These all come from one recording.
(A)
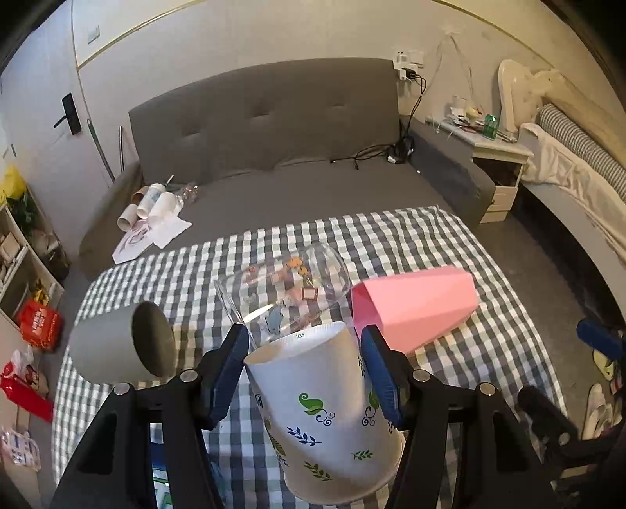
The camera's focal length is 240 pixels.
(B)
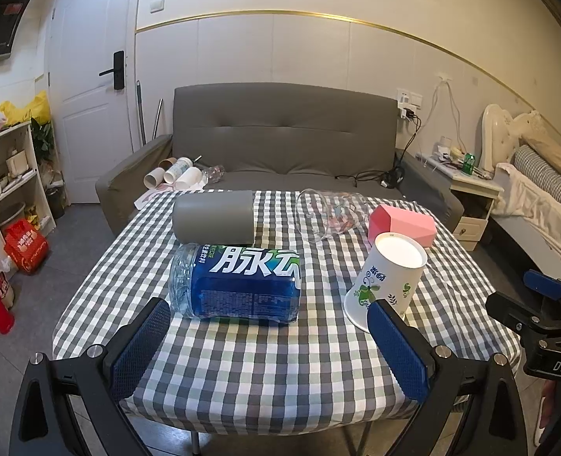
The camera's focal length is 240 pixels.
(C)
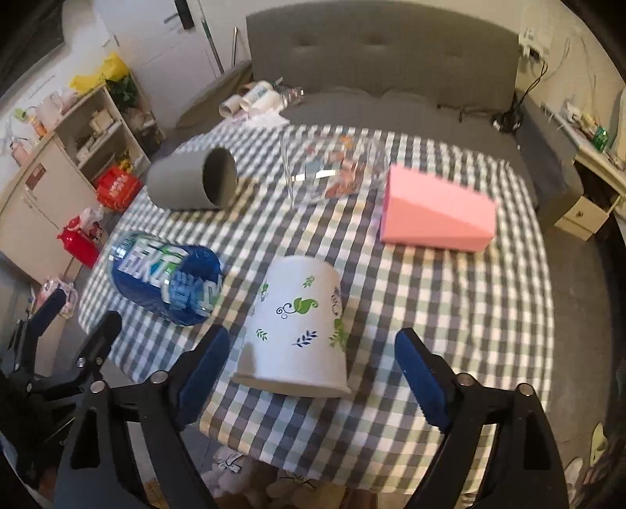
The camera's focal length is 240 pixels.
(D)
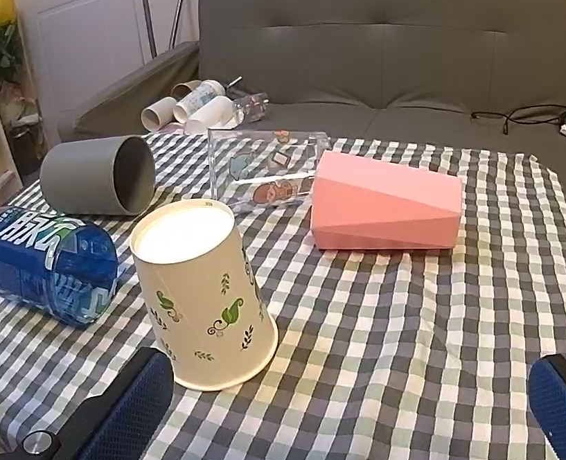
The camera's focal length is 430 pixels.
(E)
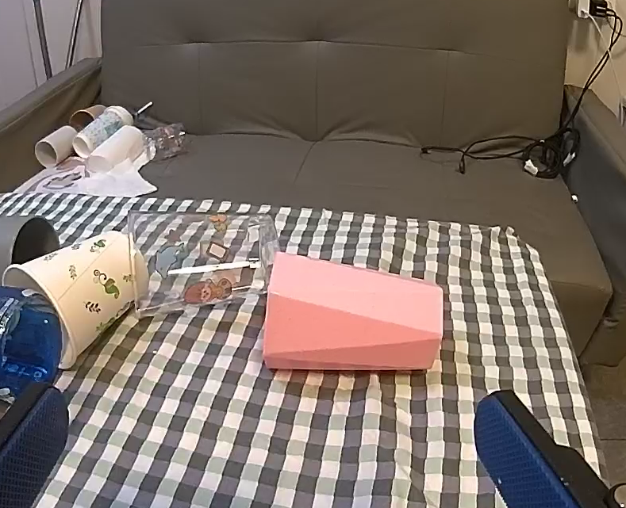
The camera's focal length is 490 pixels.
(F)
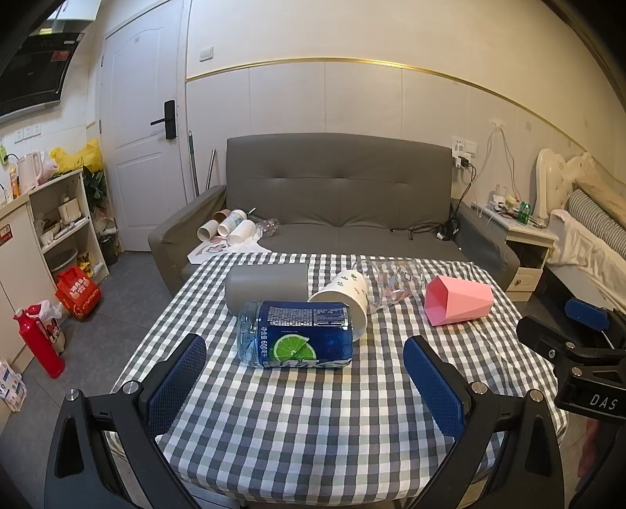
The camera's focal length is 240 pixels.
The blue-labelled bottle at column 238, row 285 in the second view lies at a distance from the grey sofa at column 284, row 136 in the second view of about one hundred four centimetres.
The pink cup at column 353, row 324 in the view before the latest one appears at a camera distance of twenty-five centimetres.
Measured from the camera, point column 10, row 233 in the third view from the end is twenty-five centimetres away.
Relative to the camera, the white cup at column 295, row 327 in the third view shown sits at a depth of twelve centimetres.
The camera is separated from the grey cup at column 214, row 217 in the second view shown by twenty-eight centimetres.
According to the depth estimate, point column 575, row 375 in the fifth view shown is twenty-eight centimetres from the camera.
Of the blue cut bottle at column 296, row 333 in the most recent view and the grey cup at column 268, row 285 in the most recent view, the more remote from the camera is the grey cup.
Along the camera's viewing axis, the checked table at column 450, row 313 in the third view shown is seventeen centimetres out.
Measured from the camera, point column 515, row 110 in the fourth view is ninety-six centimetres away.
